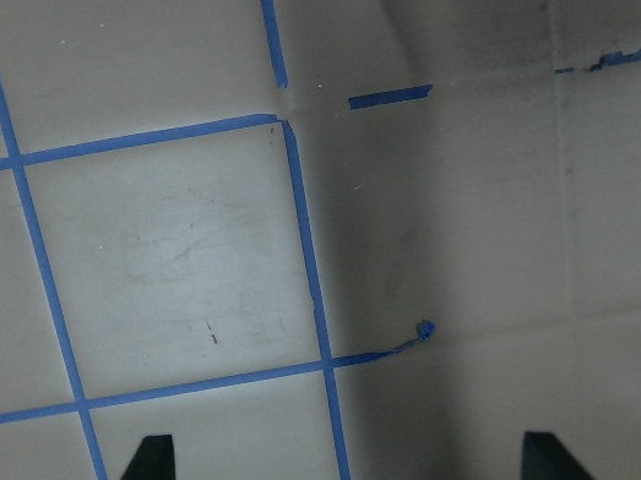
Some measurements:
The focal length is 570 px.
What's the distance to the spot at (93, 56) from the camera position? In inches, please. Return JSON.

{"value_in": 18.8}

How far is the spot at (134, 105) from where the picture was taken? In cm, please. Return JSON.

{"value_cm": 48.7}

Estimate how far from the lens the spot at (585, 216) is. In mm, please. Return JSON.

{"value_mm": 531}

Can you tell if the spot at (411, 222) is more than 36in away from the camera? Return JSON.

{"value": false}

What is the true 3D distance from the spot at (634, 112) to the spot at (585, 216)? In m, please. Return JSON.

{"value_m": 0.101}

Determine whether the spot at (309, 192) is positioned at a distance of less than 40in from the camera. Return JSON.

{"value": true}

